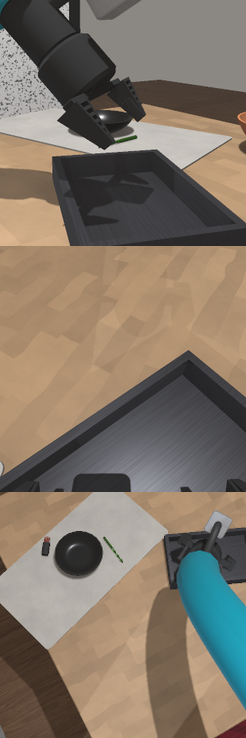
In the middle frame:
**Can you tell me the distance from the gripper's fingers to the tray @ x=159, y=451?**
around 83 mm

